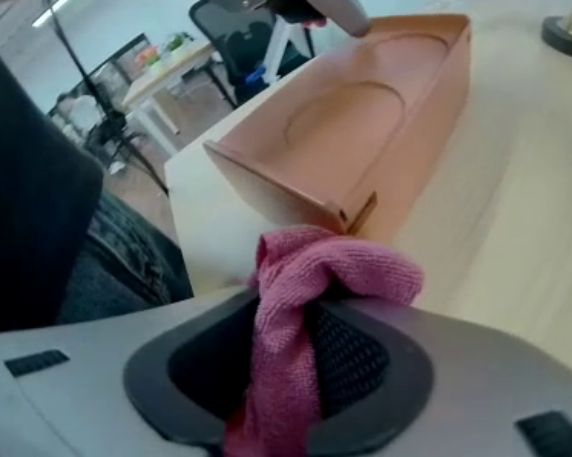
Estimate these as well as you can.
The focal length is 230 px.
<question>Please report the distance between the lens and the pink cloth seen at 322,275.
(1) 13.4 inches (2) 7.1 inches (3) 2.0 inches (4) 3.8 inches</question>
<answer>4</answer>
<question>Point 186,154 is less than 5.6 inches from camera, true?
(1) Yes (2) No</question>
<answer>2</answer>
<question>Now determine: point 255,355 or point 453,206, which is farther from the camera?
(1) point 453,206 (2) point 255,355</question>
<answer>1</answer>
